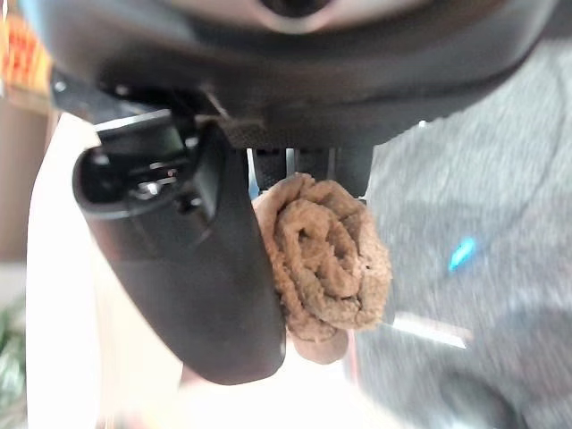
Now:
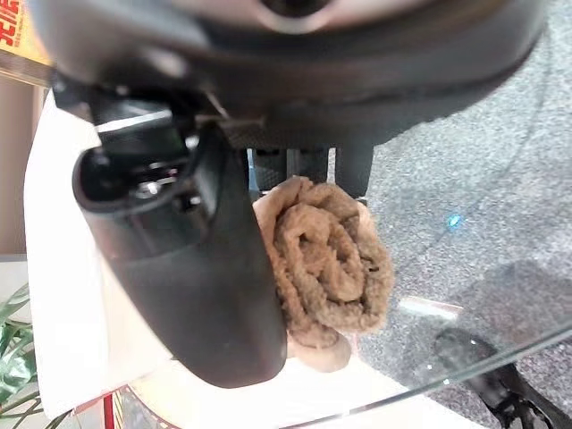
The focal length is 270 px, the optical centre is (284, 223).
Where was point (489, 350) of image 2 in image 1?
[499, 398]
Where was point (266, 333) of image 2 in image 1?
moved
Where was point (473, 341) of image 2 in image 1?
[481, 388]
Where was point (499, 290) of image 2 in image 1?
[509, 335]
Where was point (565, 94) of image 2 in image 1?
out of view
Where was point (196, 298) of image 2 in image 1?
on the gripper
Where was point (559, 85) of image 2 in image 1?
out of view
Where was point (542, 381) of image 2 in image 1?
out of view
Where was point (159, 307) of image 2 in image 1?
on the gripper
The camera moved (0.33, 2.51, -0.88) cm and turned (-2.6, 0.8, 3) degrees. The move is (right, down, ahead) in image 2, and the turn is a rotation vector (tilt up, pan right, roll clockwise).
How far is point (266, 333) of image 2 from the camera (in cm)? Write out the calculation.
In image 1: it moved, so can't triangulate
Depth ≈ 8.6 cm
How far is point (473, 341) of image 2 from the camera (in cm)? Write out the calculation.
In image 1: (481, 388)
Lens distortion: small
Corrected for the turn = (481, 388) rotated by (2.6, -0.8, -3) degrees = (478, 360)
Disparity in y = 360 − 341 = 19 px
Pixels from centre = 360 − 223 = 137 px
Depth = (focal length × move down − pixels from centre × move ahead) / disparity = (270 × 2.51 − 137 × (-0.88)) / 19 = (677.7 − (-120.56)) / 19 = 798.26 / 19 = 42.0 cm
